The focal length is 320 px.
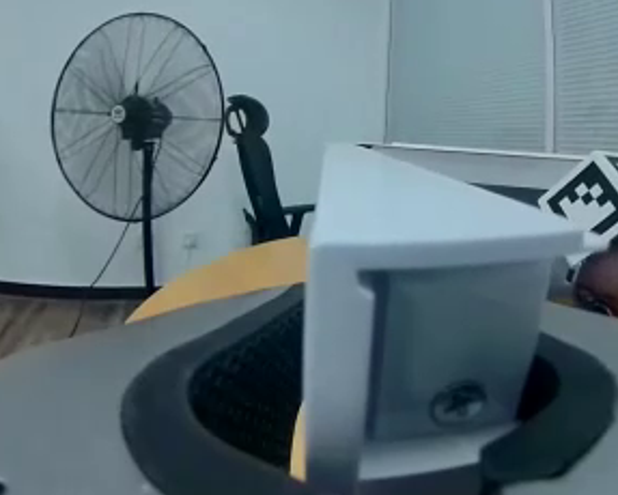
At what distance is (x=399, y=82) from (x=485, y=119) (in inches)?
26.59

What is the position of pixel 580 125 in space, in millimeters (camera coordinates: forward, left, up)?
(780, -875, 328)

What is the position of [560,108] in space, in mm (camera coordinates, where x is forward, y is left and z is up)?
(824, -849, 409)

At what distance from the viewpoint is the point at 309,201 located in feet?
6.496

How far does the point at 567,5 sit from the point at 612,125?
46.3cm

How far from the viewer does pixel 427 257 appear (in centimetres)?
5.9

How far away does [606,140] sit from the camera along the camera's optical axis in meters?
0.716

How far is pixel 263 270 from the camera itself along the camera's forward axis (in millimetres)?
663

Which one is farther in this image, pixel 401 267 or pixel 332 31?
pixel 332 31

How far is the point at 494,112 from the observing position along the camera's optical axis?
1.072m

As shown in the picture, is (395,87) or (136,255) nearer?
(395,87)

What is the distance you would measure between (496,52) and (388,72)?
2.633ft

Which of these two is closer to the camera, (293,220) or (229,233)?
(293,220)

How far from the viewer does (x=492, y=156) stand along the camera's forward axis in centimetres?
28.4

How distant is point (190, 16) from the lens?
4.850ft

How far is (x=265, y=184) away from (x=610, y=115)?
1.196 m

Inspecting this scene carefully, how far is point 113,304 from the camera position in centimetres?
189.3

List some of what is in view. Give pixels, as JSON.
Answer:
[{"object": "standing fan", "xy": [136, 119]}]
